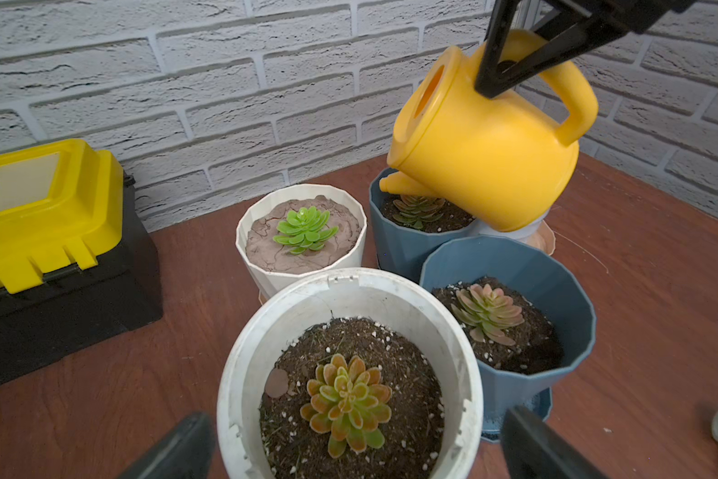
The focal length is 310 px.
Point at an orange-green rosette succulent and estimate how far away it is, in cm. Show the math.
Location: (346, 408)
Edges: (311, 398), (390, 418)
Apparent size = sqrt((390 - 311)^2 + (418 - 398)^2) = 81 px
Real size: about 5.7 cm
Distance from the camera = focal length * real size / apparent size = 310 * 5.7 / 81 = 21.8 cm
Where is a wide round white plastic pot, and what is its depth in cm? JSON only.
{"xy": [374, 294], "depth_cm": 26.3}
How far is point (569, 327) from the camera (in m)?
0.261
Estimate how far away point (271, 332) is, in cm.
23.9
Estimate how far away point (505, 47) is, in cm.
19.9
